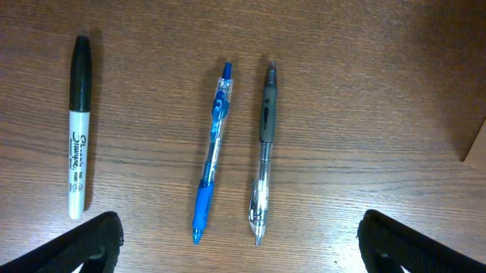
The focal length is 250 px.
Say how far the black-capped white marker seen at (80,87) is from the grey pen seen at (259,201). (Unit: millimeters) 151 mm.
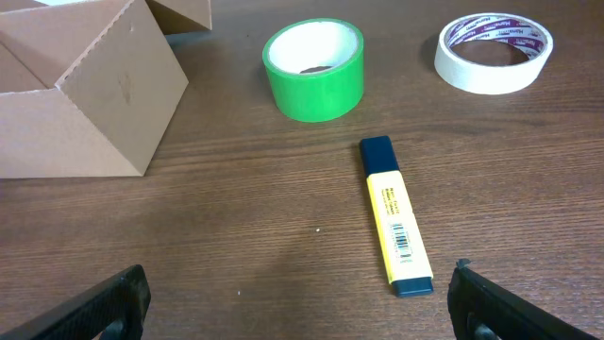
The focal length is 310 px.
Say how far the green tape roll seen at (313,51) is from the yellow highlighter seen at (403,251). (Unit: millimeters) 214 mm.
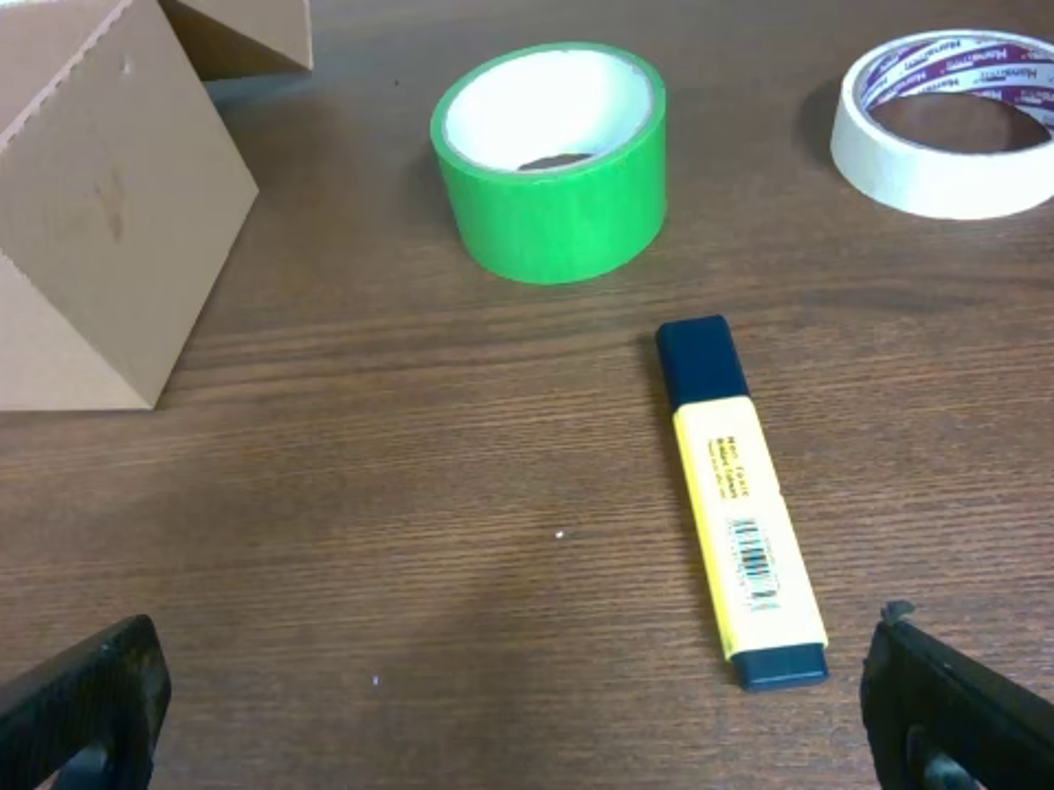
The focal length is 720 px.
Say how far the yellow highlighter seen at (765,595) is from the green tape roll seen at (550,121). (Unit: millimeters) 217 mm.
